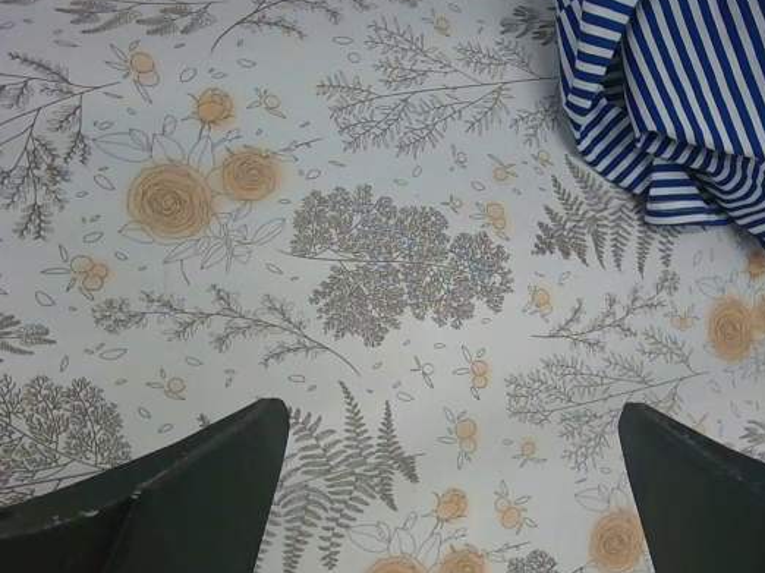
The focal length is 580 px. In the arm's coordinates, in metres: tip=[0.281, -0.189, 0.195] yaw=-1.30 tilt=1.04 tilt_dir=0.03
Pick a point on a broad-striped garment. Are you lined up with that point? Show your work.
Broad-striped garment: at (708, 98)
Going straight down, the gripper lands at: (333, 413)
Gap right in the image ≈ 0.200 m
Gap up in the image ≈ 0.186 m
Image right, in the arm's axes = (cos(yaw), sin(yaw)) = (cos(-1.30), sin(-1.30)) = (0.267, -0.964)
Image up, in the arm's axes = (-sin(yaw), cos(yaw)) = (0.964, 0.267)
Move = gap right * image right + gap up * image up = 0.200 * (0.267, -0.964) + 0.186 * (0.964, 0.267) = (0.233, -0.143) m
Target = tip + move = (0.281, -0.189) + (0.233, -0.143) = (0.514, -0.332) m
Length of the move = sqrt(0.233^2 + (-0.143)^2) = 0.273 m
Lined up (within 0.02 m)? 0.273 >= 0.02, so no
